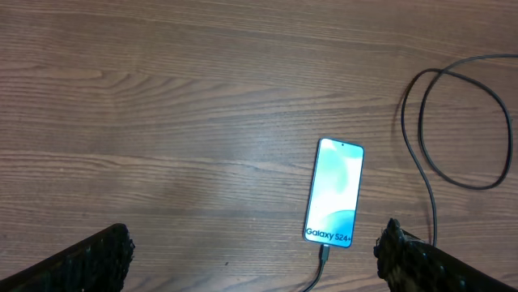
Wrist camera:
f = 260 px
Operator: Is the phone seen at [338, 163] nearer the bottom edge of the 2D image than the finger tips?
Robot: no
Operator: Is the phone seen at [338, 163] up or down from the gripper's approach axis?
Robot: down
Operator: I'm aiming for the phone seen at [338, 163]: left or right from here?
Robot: right
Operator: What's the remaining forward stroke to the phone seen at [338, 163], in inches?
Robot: 11.2 in
